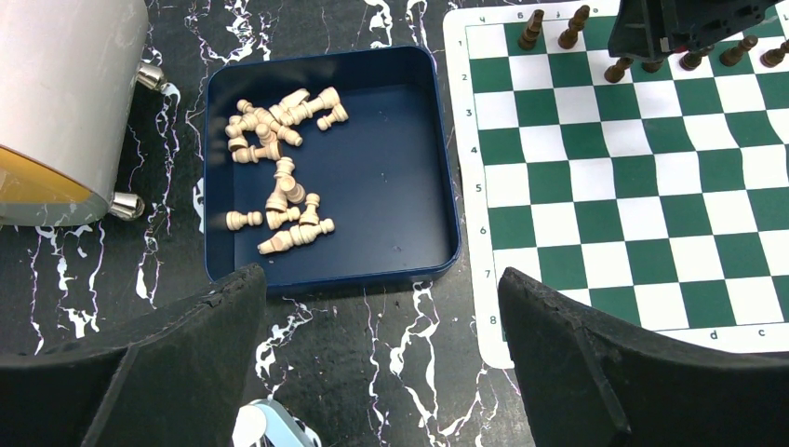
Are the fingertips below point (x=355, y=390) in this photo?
No
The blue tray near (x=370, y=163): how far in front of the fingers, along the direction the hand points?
190 mm
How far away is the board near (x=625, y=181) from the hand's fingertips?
292 mm
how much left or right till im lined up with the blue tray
Left: 12 mm
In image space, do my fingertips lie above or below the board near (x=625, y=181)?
Below
